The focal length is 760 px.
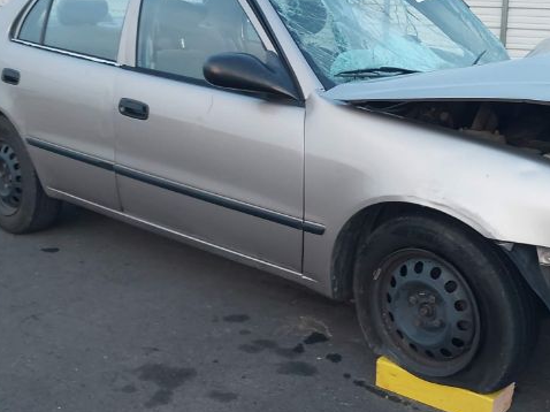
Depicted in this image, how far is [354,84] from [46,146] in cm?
205

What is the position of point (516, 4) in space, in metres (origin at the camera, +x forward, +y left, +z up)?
(15.35, -4.97, 4.17)

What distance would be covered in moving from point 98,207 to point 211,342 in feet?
3.87

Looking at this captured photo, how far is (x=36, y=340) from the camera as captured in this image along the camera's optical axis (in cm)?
360

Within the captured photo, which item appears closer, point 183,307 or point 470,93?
point 470,93

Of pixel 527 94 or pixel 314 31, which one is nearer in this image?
pixel 527 94

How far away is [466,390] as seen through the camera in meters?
2.89

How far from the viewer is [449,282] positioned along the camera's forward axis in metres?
2.85

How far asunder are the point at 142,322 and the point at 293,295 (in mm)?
800

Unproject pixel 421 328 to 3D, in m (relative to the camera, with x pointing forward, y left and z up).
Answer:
(3.00, -0.58, -0.49)

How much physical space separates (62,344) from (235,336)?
2.53 ft

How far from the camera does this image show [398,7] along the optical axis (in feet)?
12.5

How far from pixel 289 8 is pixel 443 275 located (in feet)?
4.62

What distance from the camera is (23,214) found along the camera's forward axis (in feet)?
15.8

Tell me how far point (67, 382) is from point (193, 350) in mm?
558

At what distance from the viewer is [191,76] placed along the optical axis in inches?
144

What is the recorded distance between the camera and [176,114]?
11.9 ft

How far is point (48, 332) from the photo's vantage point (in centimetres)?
368

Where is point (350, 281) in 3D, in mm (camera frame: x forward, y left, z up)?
(3293, -327, -326)

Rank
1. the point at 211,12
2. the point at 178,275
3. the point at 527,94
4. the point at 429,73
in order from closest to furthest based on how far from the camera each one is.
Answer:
the point at 527,94 < the point at 429,73 < the point at 211,12 < the point at 178,275

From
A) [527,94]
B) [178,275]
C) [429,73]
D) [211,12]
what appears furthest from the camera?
[178,275]

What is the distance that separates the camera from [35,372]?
3.31 metres
